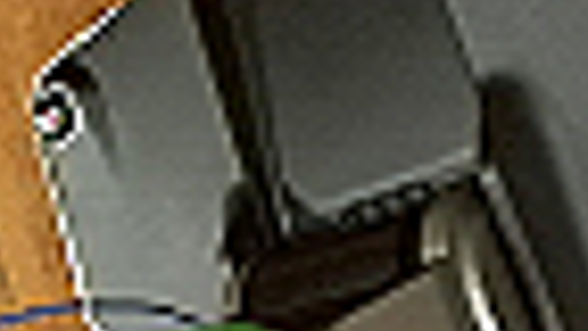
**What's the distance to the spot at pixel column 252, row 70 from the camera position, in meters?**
0.595

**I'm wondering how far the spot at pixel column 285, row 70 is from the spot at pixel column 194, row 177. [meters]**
0.111

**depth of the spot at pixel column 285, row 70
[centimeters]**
57.8

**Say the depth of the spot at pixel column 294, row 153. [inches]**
22.6

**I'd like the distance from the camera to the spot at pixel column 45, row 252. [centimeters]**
114.6

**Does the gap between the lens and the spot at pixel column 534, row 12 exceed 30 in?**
no

